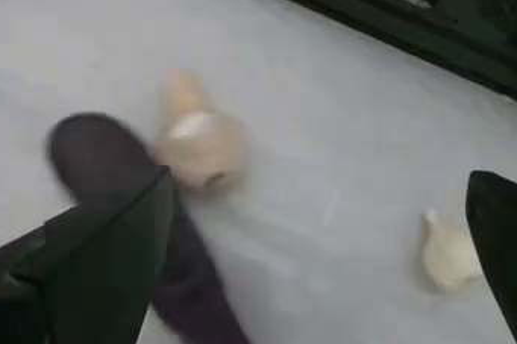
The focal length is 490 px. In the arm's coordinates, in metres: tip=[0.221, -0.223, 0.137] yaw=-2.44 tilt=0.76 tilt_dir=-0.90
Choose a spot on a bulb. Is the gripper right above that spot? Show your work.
Bulb: at (196, 138)
Going straight down, the gripper lands at: (290, 251)
Offset right in the picture ≈ -0.044 m
Offset up in the picture ≈ 0.045 m
Picture right, in the arm's axes = (cos(yaw), sin(yaw)) = (cos(-2.44), sin(-2.44)) = (-0.764, -0.645)
Picture up, in the arm's axes = (-sin(yaw), cos(yaw)) = (0.645, -0.764)
Move = offset right × picture right + offset up × picture up = -0.044 × (-0.764, -0.645) + 0.045 × (0.645, -0.764) = (0.063, -0.006) m
New position = tip + move = (0.221, -0.223) + (0.063, -0.006) = (0.284, -0.229) m
Distance to move = √(0.063² + (-0.006)²) = 0.063 m
Lined up (within 0.02 m)? 0.063 ≥ 0.02, so no
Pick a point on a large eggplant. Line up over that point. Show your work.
Large eggplant: at (105, 159)
Going straight down, the gripper lands at: (290, 251)
Offset right in the picture ≈ -0.084 m
Offset up in the picture ≈ 0.034 m
Picture right, in the arm's axes = (cos(yaw), sin(yaw)) = (cos(-2.44), sin(-2.44)) = (-0.764, -0.645)
Picture up, in the arm's axes = (-sin(yaw), cos(yaw)) = (0.645, -0.764)
Move = offset right × picture right + offset up × picture up = -0.084 × (-0.764, -0.645) + 0.034 × (0.645, -0.764) = (0.086, 0.028) m
New position = tip + move = (0.221, -0.223) + (0.086, 0.028) = (0.307, -0.195) m
Distance to move = √(0.086² + 0.028²) = 0.090 m
Lined up before the move (within 0.02 m)? 0.090 ≥ 0.02, so no
